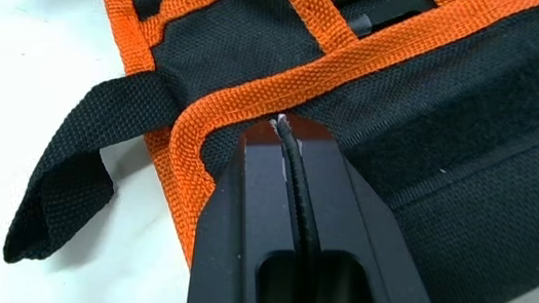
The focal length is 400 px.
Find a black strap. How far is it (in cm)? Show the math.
Location: (70, 186)
Opposite edges: (4, 258), (157, 75)
Apparent span = √((157 − 4)² + (258 − 75)²) = 239 px
Actual span ≈ 6.2 cm
Depth = focal length × actual span / apparent span = 400 × 6.2 / 239 = 10.4 cm
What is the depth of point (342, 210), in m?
0.065
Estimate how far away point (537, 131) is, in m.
0.095
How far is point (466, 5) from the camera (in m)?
0.112
